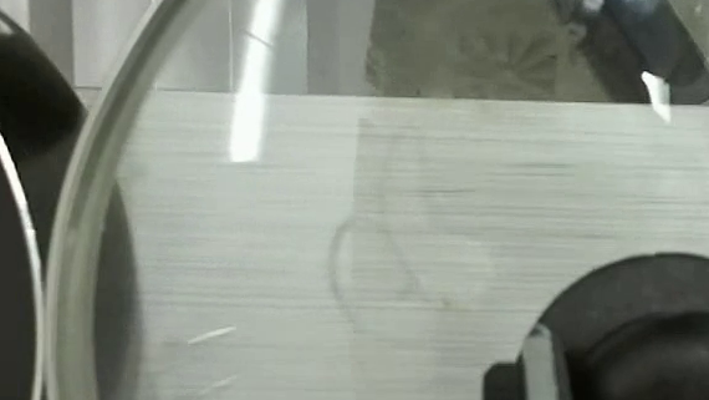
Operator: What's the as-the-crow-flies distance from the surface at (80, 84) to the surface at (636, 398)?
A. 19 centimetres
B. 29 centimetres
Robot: B.
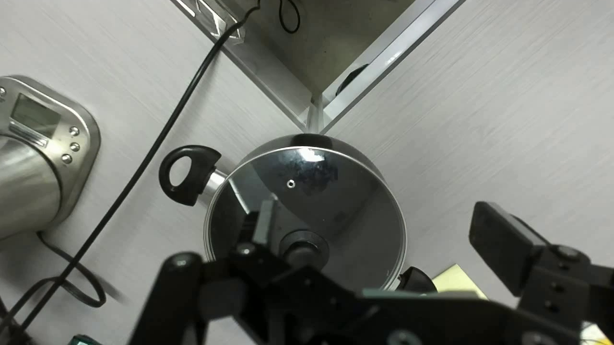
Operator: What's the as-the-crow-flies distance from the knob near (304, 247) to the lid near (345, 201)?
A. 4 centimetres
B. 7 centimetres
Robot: B.
